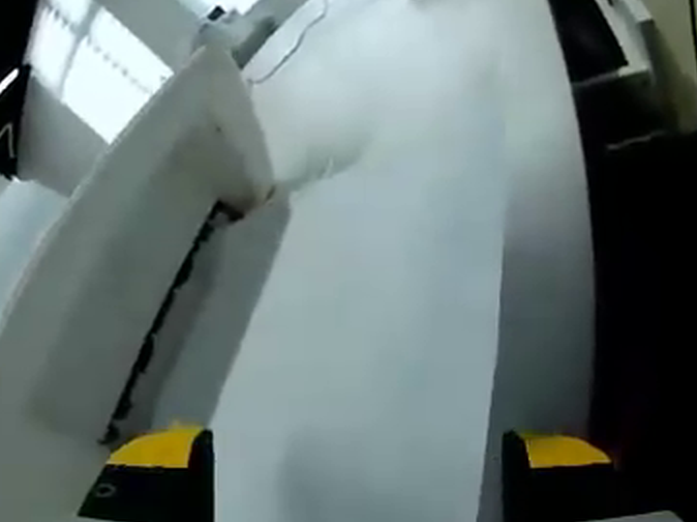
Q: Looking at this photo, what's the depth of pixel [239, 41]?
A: about 2090 mm
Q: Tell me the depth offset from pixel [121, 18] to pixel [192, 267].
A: about -2137 mm
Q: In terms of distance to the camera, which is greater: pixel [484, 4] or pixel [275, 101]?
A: pixel [275, 101]
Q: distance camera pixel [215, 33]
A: about 2055 mm
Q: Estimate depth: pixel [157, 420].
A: about 244 mm
